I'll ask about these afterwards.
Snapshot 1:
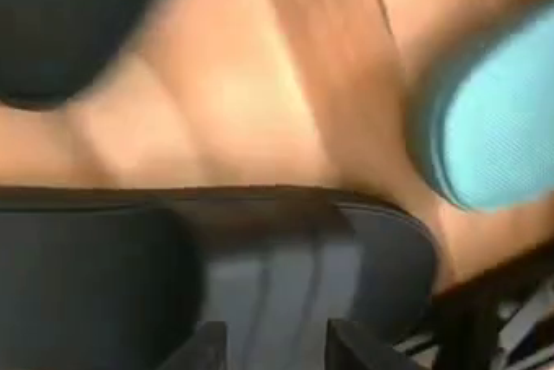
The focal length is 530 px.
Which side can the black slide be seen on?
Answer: Left.
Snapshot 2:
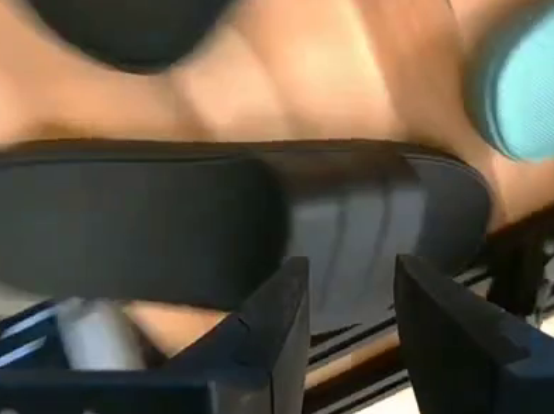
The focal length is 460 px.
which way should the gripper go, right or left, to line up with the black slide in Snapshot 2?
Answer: Left.
